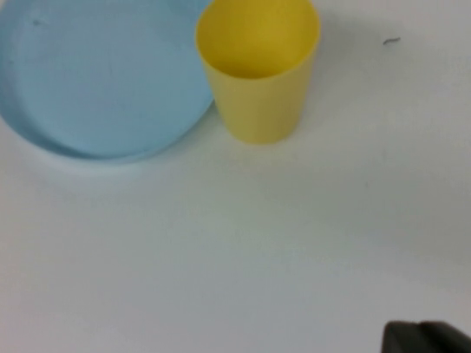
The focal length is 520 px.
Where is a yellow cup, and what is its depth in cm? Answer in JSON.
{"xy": [258, 68], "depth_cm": 39.2}
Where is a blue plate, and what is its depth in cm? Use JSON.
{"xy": [94, 82], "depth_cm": 43.0}
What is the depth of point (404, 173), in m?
0.370
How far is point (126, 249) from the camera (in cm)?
37.1
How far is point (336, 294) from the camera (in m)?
0.342
